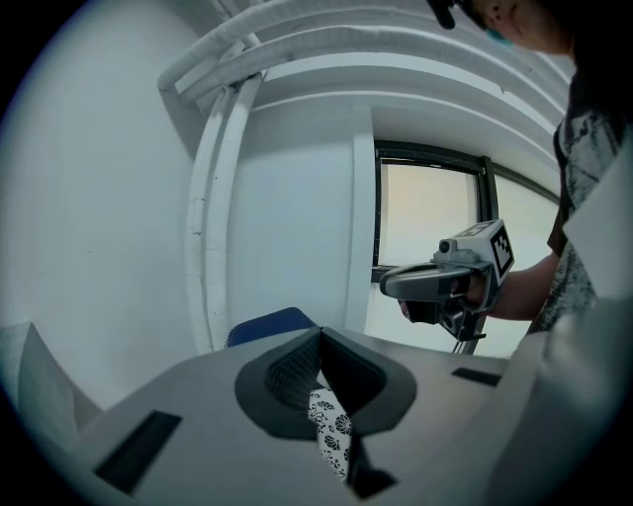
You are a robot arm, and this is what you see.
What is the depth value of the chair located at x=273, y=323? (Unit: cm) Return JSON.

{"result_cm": 45.1}

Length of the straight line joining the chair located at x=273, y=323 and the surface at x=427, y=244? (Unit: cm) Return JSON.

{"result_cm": 99.7}

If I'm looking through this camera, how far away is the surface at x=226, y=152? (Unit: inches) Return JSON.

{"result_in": 20.6}

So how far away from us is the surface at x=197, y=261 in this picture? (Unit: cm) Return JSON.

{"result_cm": 58.8}

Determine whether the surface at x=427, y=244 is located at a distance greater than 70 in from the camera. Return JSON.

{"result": false}

